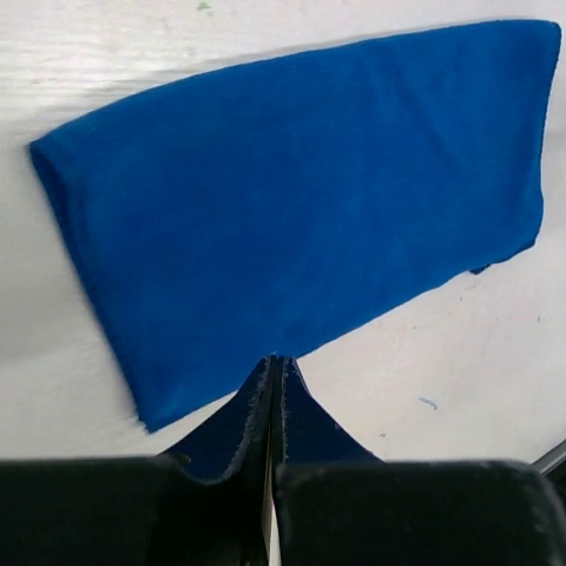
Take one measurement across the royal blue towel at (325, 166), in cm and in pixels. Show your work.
Physical size ≈ 14.6 cm
Opposite edges: (279, 58), (386, 309)
Size in the image = √((386 − 279)² + (309 − 58)²) = 273 px
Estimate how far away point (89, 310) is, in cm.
18.2
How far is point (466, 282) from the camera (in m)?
0.31
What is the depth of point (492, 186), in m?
0.30
